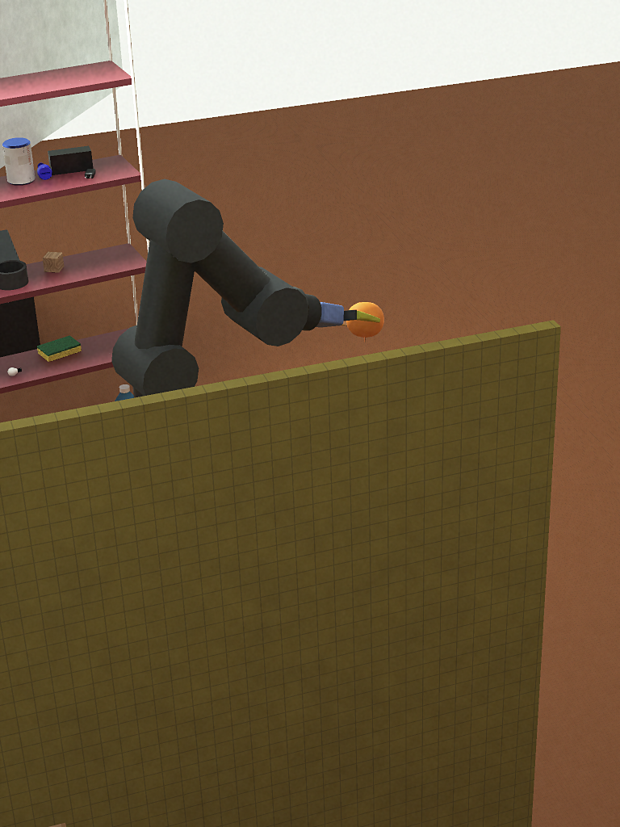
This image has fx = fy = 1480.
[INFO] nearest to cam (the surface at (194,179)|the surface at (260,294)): The surface at (260,294).
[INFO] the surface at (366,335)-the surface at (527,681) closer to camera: The surface at (527,681).
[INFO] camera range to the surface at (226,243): 2.48 metres.
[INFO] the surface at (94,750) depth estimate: 1.92 metres.
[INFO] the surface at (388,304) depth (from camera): 5.13 metres.
